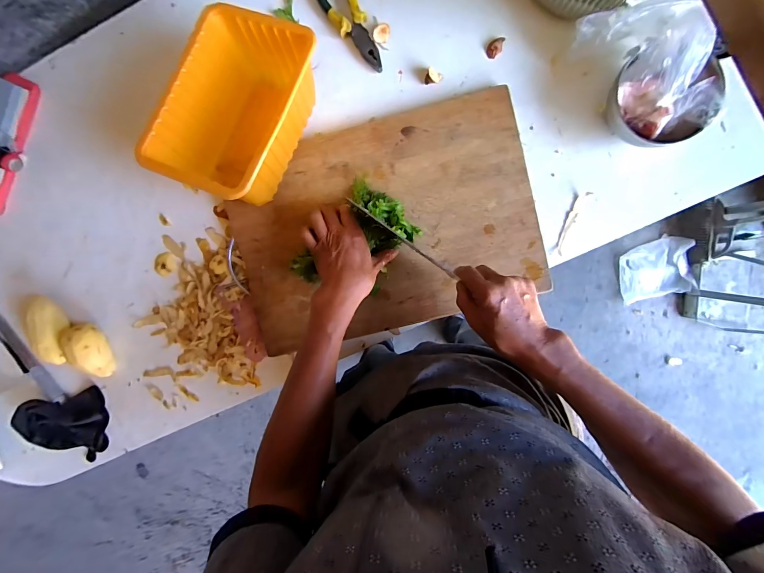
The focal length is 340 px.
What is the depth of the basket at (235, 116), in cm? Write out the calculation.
Endpoints: (275, 16), (197, 188)
Actual size ≈ 27.8 cm
Size in pixels = √((275 - 197)² + (188 - 16)²) = 189 px
Depth = focal length · actual size / size in pixels = 340 · 27.8 / 189 = 50.0 cm
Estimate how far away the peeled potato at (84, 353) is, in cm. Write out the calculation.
Endpoints: (61, 350), (112, 350)
Actual size ≈ 9.0 cm
Size in pixels = 112 - 61 = 51 px
Depth = focal length · actual size / size in pixels = 340 · 9.0 / 51 = 60.0 cm
